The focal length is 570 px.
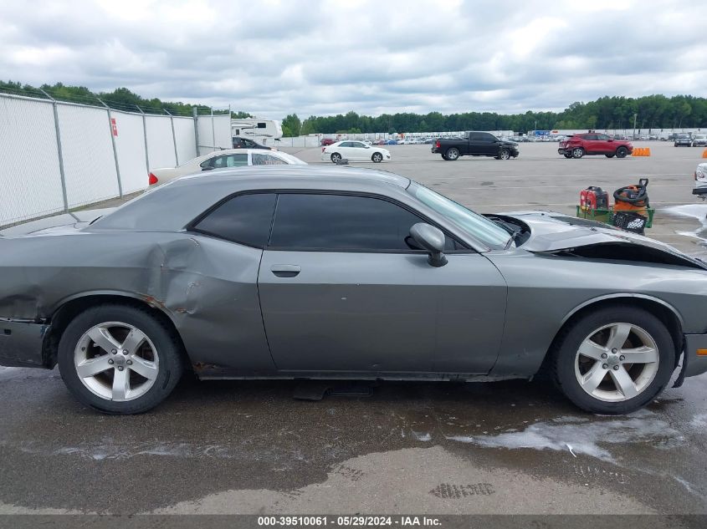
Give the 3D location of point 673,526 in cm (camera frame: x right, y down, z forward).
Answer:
(145, 118, 256)

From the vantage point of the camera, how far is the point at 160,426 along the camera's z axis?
11.5 feet

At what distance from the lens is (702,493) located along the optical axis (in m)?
2.80

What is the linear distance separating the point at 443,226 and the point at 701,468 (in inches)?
75.9

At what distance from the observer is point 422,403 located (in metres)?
3.78

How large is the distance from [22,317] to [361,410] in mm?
2236

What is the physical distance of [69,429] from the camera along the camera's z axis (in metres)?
3.48

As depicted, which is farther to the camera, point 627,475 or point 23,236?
point 23,236

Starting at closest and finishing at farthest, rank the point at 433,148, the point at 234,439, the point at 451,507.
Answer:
the point at 451,507 < the point at 234,439 < the point at 433,148

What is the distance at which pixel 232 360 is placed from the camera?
3561mm

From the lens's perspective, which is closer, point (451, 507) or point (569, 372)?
point (451, 507)

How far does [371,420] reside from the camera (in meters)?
3.54

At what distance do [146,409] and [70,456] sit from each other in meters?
0.55

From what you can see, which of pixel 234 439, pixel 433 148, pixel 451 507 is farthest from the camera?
pixel 433 148

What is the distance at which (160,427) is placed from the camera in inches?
138

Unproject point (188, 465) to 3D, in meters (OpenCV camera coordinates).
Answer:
(-0.90, 1.10, 3.09)

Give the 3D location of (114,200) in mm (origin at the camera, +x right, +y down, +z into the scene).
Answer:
(-6536, -1737, 15438)

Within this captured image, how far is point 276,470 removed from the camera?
9.91ft

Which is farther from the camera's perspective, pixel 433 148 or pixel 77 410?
pixel 433 148

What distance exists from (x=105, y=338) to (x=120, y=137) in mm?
14830

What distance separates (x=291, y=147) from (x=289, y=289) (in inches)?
2908

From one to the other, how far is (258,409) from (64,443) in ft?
3.77

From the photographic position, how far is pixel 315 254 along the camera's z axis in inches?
137
